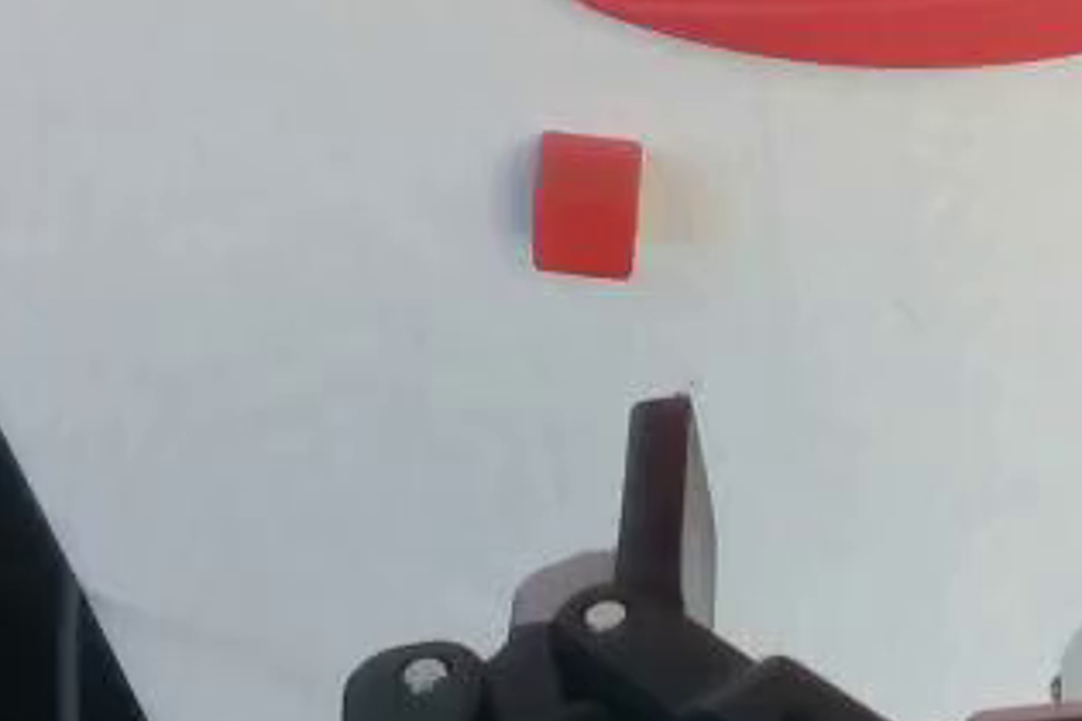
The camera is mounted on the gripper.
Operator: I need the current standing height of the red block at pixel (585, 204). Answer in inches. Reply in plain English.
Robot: As it sits, the red block at pixel (585, 204) is 1.2 in tall.
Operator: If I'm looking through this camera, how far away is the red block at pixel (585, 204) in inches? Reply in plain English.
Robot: The camera is separated from the red block at pixel (585, 204) by 23.1 in.
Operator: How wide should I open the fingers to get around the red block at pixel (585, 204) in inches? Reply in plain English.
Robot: In reality, the red block at pixel (585, 204) is 1.1 in wide.
